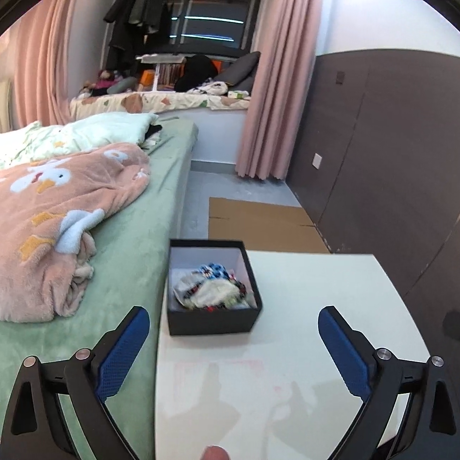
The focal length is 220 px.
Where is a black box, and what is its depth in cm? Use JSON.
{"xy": [211, 320], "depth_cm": 22.5}
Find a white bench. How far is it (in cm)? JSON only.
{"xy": [302, 354], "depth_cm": 24.6}
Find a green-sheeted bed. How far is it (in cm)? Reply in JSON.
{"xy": [132, 283], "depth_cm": 29.1}
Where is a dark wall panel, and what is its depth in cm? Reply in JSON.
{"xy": [408, 159], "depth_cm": 58.5}
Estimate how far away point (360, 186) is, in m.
0.896
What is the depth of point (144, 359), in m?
0.213
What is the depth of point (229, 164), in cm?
170.0
